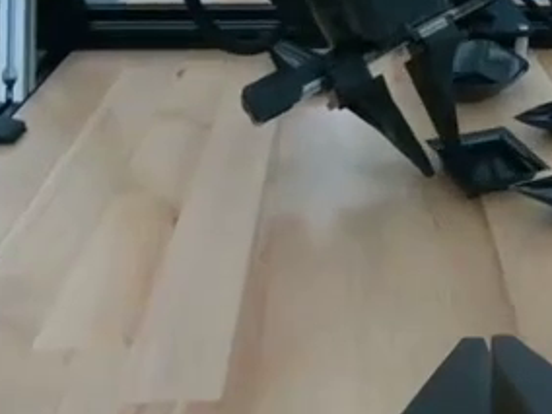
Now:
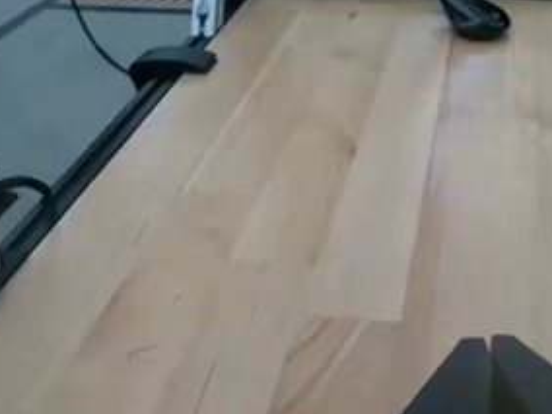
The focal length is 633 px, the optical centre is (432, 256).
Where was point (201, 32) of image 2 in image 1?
[8, 97]
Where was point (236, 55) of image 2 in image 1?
[48, 121]
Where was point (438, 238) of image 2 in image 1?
[264, 303]
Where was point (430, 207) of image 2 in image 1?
[256, 271]
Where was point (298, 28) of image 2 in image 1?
[120, 88]
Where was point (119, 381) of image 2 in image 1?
out of view
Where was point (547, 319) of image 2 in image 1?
[374, 378]
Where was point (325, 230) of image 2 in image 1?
[142, 307]
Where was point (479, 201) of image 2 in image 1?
[307, 260]
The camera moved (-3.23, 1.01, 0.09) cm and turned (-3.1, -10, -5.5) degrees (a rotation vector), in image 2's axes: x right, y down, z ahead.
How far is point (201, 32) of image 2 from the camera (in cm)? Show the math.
Same point in image 1: (8, 97)
Lens distortion: too large to triangulate
Depth by eye ≈ 51.8 cm
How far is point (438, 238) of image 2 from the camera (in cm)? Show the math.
Same point in image 1: (264, 303)
Lens distortion: small
Corrected for the turn = (264, 303) rotated by (3.1, 10, 5.5) degrees = (376, 257)
Shift in x = 376 − 438 = -62 px
Pixels from centre = 376 − 432 = -56 px
Depth = (focal length × move right − pixels from centre × move ahead) / shift = (633 × (-3.23) − (-56) × 0.09) / (-62) = (-2044.59 − (-5.04)) / (-62) = -2039.55 / (-62) = 32.9 cm
